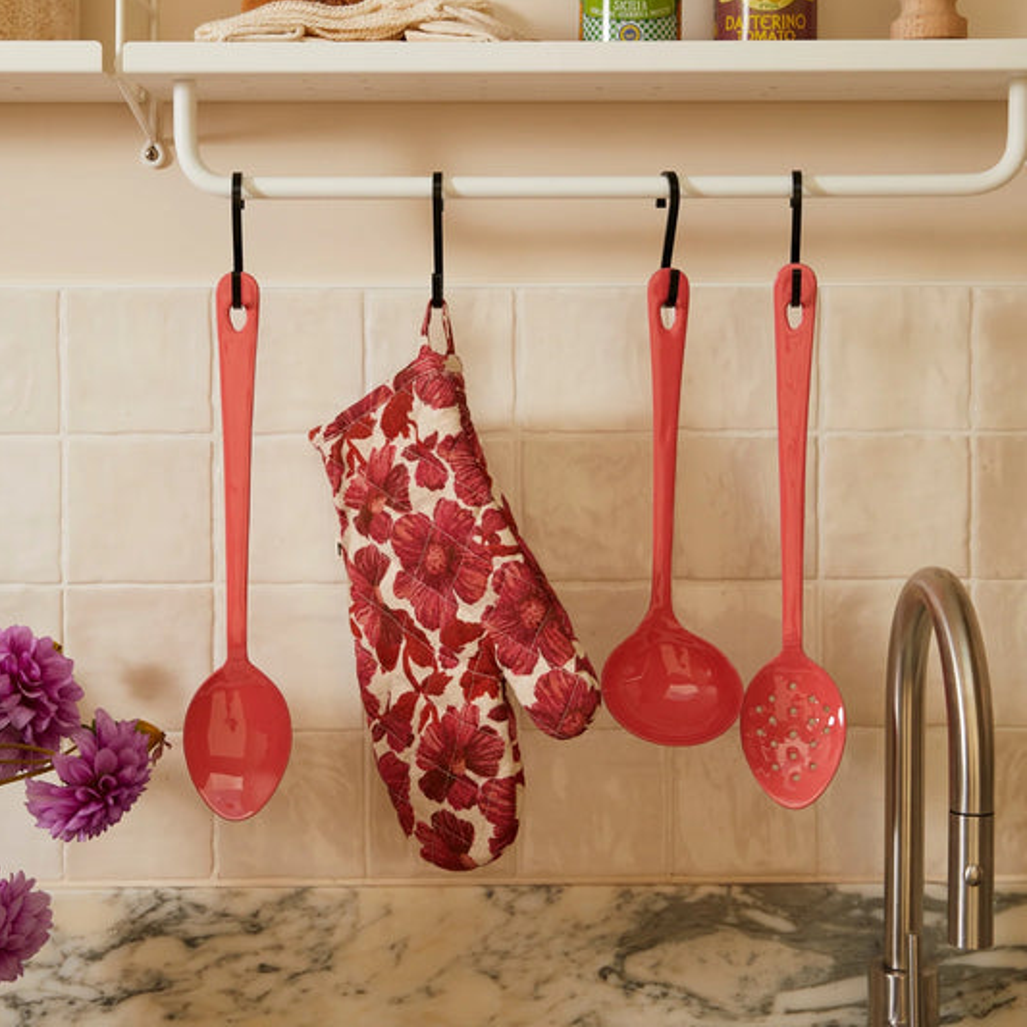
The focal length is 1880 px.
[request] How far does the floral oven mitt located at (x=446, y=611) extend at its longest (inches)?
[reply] Roughly 14.1in.
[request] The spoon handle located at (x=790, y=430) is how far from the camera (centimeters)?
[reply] Roughly 122.2cm.
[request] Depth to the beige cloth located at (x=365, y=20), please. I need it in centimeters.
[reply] Roughly 118.4cm.
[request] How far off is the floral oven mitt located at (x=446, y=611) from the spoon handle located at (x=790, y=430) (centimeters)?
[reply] Roughly 25.3cm.
